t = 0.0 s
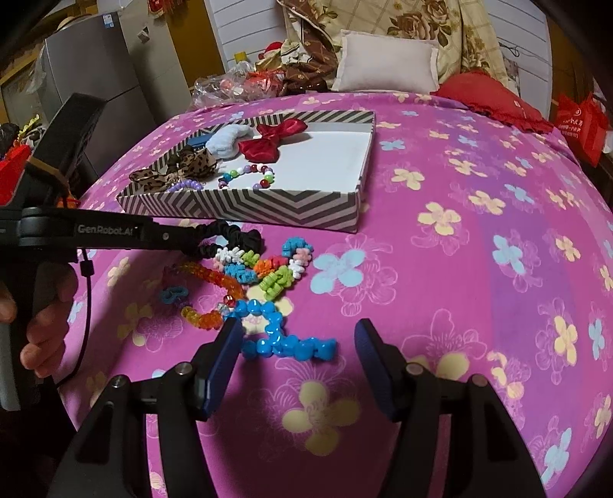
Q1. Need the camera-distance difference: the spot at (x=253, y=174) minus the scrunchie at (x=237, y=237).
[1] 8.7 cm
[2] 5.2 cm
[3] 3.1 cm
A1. 1

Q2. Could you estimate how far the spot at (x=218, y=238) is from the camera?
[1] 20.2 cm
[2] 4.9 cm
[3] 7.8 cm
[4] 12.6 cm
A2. 1

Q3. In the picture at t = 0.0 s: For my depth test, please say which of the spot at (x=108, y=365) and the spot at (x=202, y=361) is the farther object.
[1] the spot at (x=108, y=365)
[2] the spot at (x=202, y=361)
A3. 1

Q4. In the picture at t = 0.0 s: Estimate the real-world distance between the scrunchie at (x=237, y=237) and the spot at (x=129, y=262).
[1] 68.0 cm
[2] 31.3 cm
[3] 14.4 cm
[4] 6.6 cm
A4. 3

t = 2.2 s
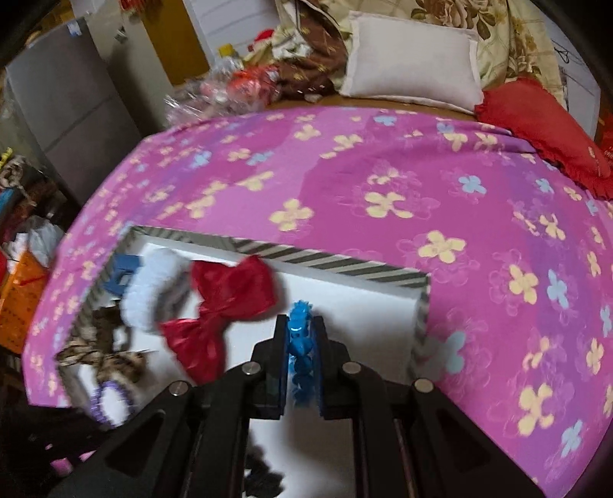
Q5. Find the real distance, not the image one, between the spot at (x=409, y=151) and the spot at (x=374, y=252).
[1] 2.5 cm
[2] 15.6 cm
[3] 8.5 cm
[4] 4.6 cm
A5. 2

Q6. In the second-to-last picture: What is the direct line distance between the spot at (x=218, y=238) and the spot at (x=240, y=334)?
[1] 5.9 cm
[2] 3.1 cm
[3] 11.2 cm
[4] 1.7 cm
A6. 3

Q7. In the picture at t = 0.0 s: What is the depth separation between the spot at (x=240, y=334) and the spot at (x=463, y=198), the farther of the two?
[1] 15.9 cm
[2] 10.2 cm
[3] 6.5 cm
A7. 3

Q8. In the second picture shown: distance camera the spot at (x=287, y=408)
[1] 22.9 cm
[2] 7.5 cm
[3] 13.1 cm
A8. 3

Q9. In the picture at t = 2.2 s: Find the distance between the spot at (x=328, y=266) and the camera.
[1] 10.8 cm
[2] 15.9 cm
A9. 2

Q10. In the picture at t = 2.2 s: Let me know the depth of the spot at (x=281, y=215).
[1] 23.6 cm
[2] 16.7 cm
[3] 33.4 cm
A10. 1

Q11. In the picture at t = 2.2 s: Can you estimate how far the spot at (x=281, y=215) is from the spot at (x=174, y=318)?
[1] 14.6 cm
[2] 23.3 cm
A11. 1

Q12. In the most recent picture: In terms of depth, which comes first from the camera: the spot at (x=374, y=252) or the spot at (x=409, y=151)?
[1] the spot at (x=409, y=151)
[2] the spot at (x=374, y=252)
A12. 2

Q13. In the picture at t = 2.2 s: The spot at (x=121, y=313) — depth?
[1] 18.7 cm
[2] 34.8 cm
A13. 1

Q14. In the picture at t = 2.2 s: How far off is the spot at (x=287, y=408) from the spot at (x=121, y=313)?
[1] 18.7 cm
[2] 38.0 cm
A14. 1

